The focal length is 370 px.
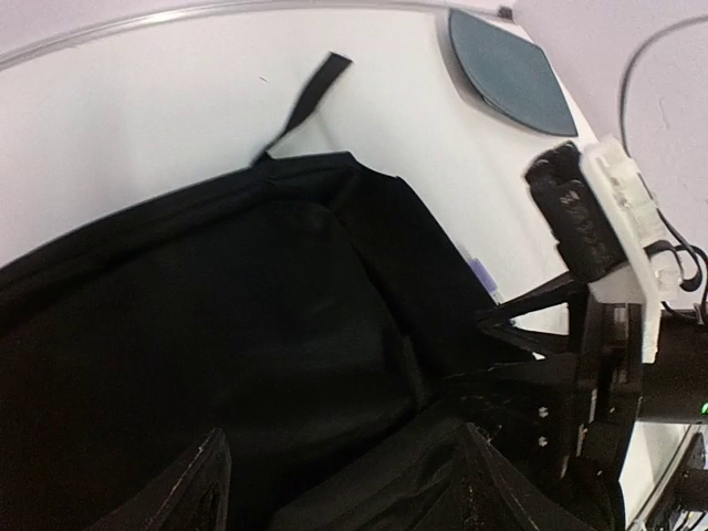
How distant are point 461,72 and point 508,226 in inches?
7.89

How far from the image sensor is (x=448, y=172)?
31.8cm

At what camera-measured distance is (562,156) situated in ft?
0.418

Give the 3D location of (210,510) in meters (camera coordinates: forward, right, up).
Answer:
(0.082, -0.041, -0.063)

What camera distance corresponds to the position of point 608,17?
375 mm

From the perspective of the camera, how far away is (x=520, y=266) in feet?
1.013

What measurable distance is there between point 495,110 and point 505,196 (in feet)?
0.379

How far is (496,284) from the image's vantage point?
0.294 metres

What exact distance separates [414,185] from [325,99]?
113mm

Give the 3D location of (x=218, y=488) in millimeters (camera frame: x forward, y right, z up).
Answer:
(86, -40, -58)

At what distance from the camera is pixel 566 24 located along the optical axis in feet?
1.450

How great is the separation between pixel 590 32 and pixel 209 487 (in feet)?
2.209

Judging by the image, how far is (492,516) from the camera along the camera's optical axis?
6.3 centimetres

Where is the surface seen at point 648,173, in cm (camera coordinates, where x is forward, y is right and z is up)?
(44.1, 43.8, 15.8)

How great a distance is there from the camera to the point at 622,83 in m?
0.417

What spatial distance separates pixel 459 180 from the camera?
31.9 centimetres

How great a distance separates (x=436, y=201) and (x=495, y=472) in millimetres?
259
